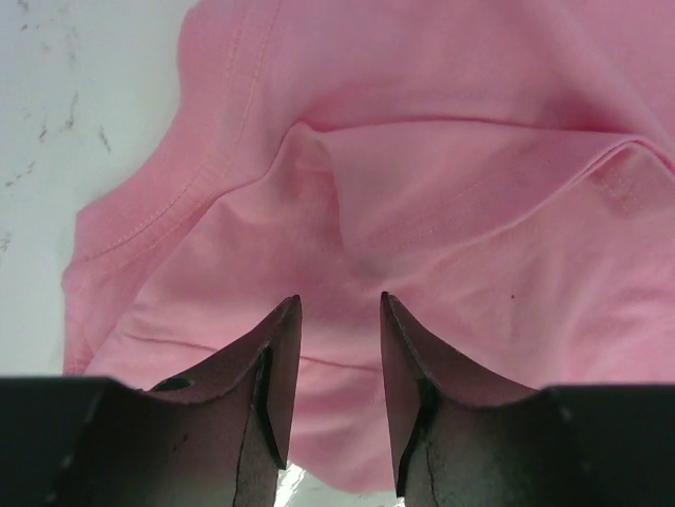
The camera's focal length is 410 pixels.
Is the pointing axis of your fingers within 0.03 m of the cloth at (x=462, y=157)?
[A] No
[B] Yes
[A]
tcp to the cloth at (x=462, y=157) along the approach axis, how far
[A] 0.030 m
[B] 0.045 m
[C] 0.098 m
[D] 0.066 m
[B]
